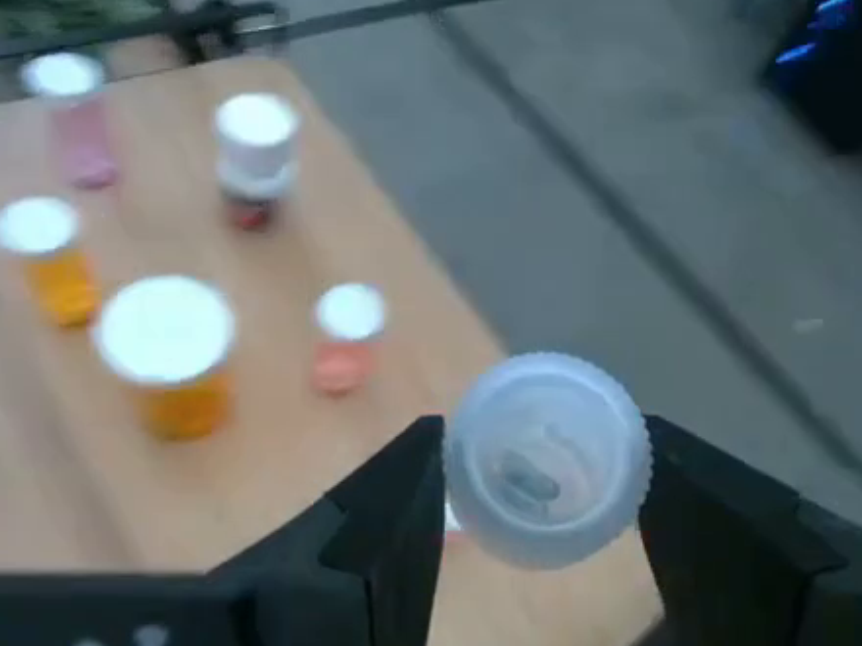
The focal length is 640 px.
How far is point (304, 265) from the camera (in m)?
0.338
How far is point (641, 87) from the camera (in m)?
2.150
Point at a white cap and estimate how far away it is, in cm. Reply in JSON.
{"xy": [161, 333], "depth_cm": 22.8}
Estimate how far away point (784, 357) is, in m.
1.698
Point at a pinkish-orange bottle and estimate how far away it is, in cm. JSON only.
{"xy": [349, 304], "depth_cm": 26.5}
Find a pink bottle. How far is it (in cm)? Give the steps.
Pixel: (61, 77)
Edge pixels: (57, 56), (100, 186)
Size in pixels = sqrt((100 - 57)^2 + (186 - 56)^2) = 137 px
Physical size: about 6.3 cm
Depth = focal length * physical size / size in pixels = 640 * 6.3 / 137 = 29.4 cm
